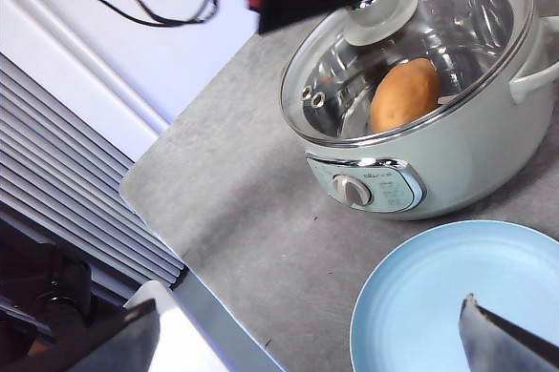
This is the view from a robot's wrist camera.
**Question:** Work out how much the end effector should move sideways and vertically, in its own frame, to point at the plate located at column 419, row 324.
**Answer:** right 3.8 inches and down 5.8 inches

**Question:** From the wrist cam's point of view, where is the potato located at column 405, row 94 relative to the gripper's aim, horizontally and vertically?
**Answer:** right 3.5 inches and up 1.7 inches

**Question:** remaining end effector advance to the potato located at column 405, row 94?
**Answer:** 12.1 inches

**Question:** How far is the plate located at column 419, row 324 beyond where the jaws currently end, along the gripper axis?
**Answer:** 8.3 inches

